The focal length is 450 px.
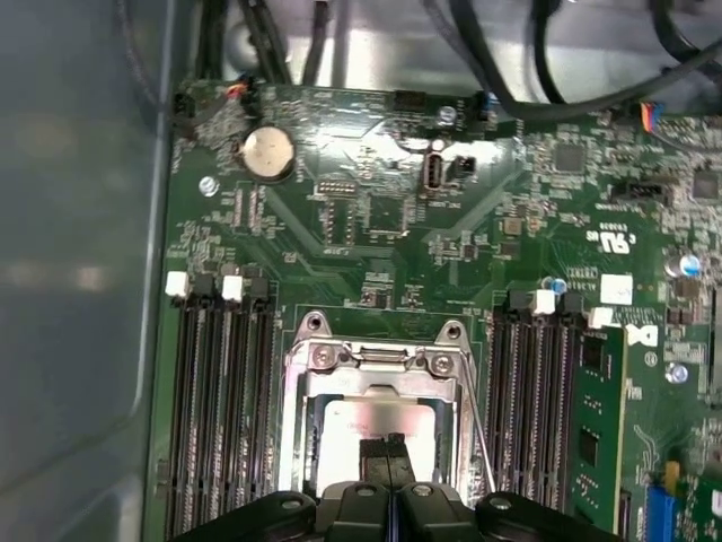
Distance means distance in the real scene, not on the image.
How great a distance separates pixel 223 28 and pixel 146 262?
0.111m

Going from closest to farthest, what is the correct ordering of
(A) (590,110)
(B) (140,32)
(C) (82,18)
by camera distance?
(C) (82,18) < (B) (140,32) < (A) (590,110)

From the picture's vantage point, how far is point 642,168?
0.184m

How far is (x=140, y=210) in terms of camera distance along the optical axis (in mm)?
164

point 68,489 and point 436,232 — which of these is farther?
point 436,232

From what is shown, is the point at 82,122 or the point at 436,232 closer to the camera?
the point at 82,122

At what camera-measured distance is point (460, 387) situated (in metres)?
0.177

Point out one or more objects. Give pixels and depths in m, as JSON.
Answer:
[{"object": "fine rod", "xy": [484, 440], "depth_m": 0.177}]

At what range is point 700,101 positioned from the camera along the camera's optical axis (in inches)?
7.75

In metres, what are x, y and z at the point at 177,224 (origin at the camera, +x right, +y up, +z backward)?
(-0.073, 0.021, -0.180)

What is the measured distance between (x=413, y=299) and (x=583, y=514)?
10.1cm

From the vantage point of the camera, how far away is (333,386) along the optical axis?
17.2 cm

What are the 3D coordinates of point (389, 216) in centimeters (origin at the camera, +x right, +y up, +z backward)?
(1.3, 2.4, -18.1)

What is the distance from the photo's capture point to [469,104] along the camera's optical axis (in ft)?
0.600

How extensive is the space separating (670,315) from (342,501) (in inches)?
6.15

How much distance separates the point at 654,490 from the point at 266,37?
24.5 centimetres

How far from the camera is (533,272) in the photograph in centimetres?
18.2

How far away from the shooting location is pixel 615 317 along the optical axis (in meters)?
0.182
